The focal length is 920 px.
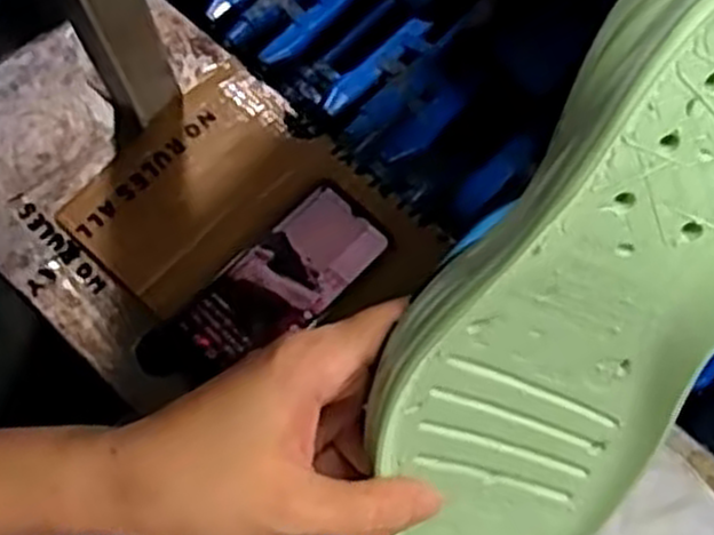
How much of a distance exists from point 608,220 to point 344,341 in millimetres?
97

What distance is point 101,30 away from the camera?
0.586 m

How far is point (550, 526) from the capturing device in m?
0.339

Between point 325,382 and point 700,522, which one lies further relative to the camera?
point 700,522

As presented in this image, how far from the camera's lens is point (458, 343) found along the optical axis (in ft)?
0.972

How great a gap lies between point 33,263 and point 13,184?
0.216ft

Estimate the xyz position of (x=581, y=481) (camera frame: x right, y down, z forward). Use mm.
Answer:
(80, 76, 331)

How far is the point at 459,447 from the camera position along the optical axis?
0.324 meters

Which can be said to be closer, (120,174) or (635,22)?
(635,22)

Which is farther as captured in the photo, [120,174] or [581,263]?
[120,174]

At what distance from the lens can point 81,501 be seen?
0.308m

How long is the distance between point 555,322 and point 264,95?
17.47 inches

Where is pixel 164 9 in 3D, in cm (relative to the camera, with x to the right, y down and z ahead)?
(-15.3, -20.5, 72.2)

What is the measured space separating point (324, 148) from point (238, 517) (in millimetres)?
409

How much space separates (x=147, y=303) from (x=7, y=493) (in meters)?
0.347

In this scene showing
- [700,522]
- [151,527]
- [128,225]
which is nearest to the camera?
[151,527]

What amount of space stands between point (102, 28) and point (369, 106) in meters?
0.233

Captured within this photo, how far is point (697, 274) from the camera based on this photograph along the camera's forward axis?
273mm

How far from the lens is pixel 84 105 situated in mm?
714

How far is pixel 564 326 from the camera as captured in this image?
293 mm

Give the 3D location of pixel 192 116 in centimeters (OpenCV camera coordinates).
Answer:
(-12.2, -11.4, 68.3)

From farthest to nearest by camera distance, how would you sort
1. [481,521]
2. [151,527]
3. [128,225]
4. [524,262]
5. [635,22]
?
[128,225]
[481,521]
[151,527]
[524,262]
[635,22]

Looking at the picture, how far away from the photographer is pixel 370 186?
67.0 centimetres
